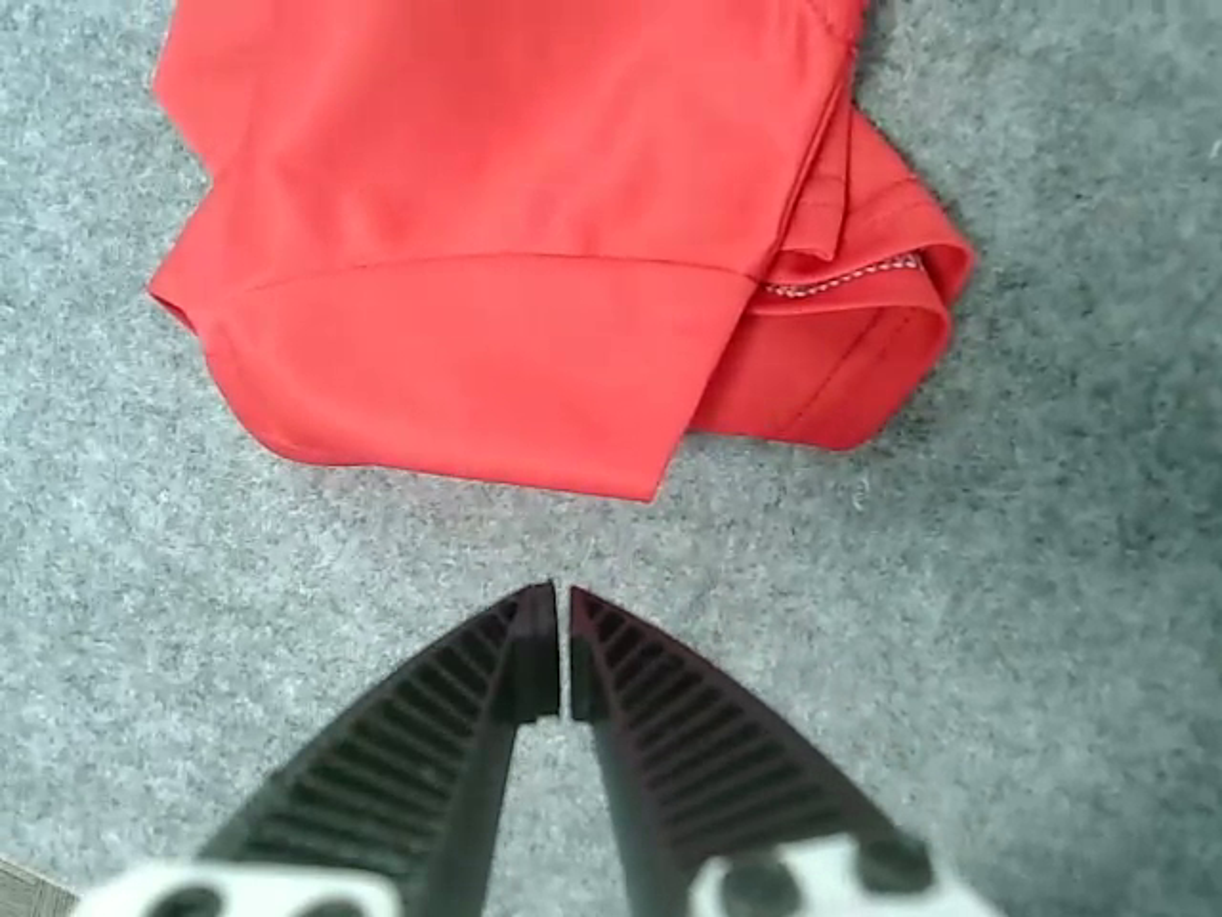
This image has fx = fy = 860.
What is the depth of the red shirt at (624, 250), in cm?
20.1
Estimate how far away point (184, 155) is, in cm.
23.3
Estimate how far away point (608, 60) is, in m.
0.189
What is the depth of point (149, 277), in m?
0.236
